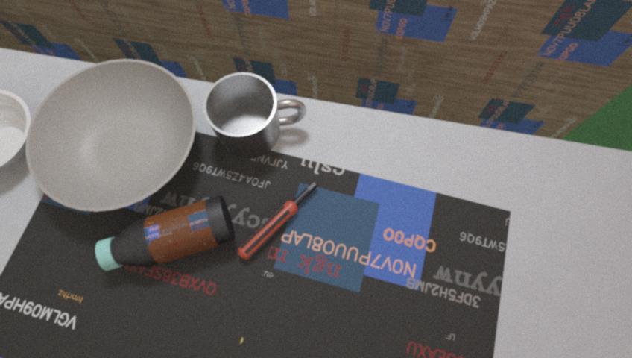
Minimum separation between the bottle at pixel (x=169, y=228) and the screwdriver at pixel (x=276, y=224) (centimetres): 0.9
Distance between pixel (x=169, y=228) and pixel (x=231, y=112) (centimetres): 15.8
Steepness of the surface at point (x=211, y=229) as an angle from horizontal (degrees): 33
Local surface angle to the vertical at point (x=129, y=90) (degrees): 45
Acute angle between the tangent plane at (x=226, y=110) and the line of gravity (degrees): 4
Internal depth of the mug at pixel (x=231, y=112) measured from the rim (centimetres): 5.7
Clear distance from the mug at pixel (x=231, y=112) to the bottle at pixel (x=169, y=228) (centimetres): 5.2
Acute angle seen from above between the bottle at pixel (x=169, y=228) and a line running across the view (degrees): 18
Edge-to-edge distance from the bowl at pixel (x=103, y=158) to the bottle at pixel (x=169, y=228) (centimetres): 1.7
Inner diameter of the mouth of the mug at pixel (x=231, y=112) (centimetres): 6.9
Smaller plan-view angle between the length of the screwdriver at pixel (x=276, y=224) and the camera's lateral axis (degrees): 46
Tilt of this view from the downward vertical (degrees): 20
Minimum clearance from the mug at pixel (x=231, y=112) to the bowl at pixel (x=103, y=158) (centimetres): 1.2
